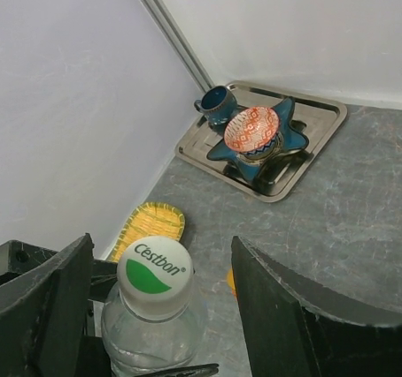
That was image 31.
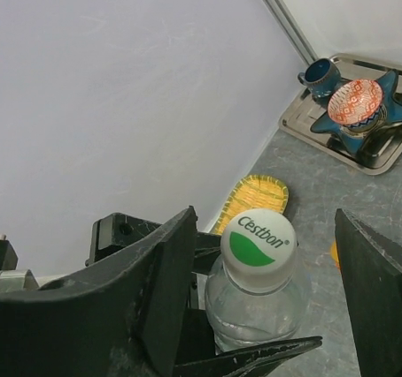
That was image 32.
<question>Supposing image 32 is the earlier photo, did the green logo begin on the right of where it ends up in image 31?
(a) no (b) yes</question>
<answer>(b)</answer>
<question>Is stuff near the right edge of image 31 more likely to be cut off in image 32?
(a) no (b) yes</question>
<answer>(b)</answer>
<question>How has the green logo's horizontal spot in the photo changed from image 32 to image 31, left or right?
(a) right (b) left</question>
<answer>(b)</answer>
